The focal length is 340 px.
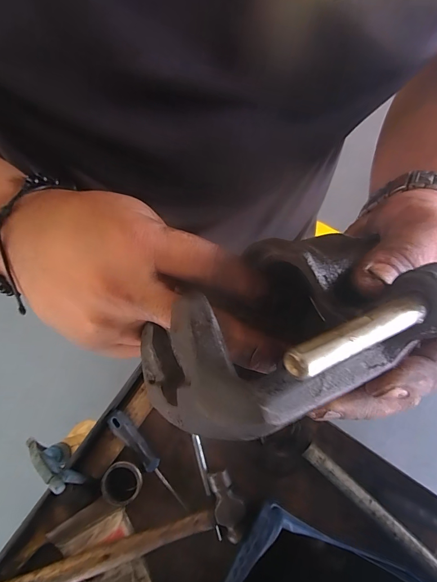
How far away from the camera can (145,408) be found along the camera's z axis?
486 mm

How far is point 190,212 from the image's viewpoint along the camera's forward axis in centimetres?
25.8

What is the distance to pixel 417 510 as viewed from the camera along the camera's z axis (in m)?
0.435

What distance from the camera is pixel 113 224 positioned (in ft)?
0.545

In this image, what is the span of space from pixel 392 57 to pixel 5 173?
22.0 centimetres

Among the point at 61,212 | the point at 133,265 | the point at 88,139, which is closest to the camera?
the point at 133,265

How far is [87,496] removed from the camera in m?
0.450

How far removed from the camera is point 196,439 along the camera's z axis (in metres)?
0.482

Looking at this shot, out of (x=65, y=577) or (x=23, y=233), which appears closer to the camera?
(x=23, y=233)

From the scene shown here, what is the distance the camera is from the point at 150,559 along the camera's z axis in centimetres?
44.6

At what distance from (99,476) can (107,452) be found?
0.103ft

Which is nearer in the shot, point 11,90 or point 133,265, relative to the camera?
point 133,265

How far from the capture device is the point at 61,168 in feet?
0.814

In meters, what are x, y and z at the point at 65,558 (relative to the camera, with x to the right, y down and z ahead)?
(-0.199, 0.347, 0.429)

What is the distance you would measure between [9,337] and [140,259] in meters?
1.556

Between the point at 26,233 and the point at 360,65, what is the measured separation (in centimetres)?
20.0

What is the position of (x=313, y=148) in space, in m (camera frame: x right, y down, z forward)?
(0.069, -0.102, 0.254)

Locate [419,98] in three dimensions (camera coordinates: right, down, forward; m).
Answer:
(0.150, -0.144, 0.265)

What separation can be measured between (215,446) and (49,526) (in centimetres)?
23.9

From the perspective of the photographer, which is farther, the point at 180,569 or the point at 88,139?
the point at 180,569

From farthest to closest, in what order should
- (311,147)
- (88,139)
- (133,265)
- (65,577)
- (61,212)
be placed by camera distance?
(65,577)
(311,147)
(88,139)
(61,212)
(133,265)

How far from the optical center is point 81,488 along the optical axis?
45.6 cm
